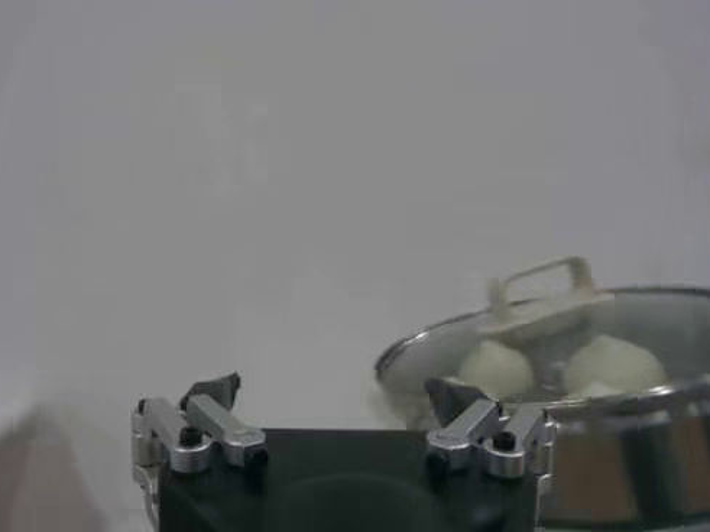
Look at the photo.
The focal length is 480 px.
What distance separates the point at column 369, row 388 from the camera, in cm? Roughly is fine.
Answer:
73 cm
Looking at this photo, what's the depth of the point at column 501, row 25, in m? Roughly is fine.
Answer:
0.73 m
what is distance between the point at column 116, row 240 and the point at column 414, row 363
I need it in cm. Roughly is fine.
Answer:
48 cm
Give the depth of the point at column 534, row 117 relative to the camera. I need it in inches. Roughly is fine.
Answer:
29 in
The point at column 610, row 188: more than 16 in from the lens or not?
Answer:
yep
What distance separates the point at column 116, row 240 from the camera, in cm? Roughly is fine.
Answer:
67 cm
